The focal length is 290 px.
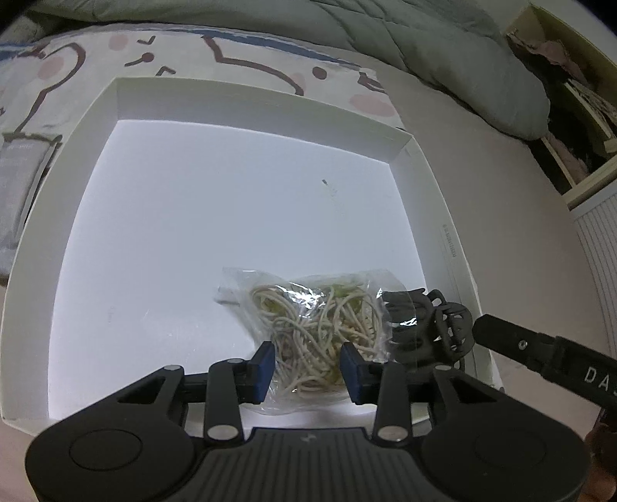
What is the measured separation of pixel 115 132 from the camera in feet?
0.65

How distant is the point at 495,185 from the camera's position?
47.6 centimetres

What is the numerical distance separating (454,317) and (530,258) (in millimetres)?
396

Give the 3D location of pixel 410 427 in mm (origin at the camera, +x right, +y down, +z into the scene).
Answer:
(25, 36, 62)

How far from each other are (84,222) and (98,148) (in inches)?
2.93

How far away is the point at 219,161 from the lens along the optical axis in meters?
0.23

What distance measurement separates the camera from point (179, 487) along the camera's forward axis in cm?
4.2

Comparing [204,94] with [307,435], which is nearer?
[307,435]

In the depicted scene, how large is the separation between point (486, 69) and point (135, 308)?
1.00m

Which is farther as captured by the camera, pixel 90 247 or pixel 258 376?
pixel 90 247

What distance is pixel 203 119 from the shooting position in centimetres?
23.1

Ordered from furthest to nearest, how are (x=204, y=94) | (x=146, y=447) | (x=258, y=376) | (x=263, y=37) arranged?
(x=263, y=37) > (x=204, y=94) > (x=258, y=376) > (x=146, y=447)

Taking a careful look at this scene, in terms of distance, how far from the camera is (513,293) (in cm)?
34.9

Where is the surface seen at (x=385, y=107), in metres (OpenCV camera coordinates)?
(0.114, -0.254, 0.353)

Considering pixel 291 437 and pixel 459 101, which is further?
pixel 459 101

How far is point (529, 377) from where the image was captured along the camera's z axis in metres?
0.30

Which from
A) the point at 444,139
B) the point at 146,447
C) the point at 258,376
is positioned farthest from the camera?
the point at 444,139

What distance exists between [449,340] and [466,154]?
0.47 metres

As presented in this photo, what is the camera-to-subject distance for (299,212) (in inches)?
9.20

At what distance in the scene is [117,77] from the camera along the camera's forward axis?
162mm

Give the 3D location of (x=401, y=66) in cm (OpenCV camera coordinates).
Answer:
(23.5, -54.2, 54.7)

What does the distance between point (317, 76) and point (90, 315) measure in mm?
411

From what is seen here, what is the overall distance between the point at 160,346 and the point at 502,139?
0.99 m
